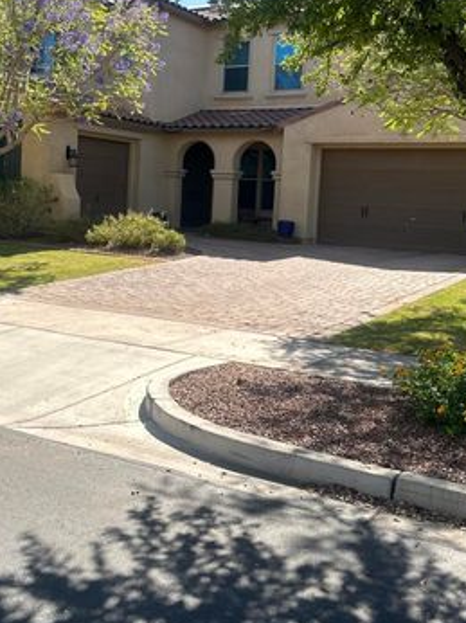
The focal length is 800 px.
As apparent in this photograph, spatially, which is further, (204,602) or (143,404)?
(143,404)

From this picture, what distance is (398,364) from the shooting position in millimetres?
8448

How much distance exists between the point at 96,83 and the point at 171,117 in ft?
27.0

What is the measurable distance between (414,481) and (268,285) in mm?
8808

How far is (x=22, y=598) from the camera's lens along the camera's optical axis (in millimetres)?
3696

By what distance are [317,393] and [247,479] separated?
185 centimetres

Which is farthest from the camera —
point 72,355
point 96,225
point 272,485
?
point 96,225

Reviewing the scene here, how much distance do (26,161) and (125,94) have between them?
5.35 m

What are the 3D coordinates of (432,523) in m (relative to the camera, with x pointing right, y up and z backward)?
(1.17, -1.23, -4.87)

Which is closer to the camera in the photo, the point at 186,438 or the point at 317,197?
the point at 186,438

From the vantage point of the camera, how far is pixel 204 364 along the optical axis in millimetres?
8075

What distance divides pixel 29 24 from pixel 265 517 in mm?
12288

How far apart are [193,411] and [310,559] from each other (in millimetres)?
2204

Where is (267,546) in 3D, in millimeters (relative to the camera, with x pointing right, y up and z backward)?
(178, -1242, -4407)

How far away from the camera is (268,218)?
76.7 feet

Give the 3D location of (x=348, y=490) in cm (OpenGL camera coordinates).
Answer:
(73, -113, -525)

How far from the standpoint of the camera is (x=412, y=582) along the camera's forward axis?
4.10 metres

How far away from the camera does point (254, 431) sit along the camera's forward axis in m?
5.97

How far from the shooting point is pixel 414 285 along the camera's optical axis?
46.8 feet

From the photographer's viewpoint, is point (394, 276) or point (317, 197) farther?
point (317, 197)

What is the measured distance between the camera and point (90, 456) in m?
5.63

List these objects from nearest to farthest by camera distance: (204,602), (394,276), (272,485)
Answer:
(204,602) < (272,485) < (394,276)

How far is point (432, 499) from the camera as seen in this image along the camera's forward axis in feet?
16.5
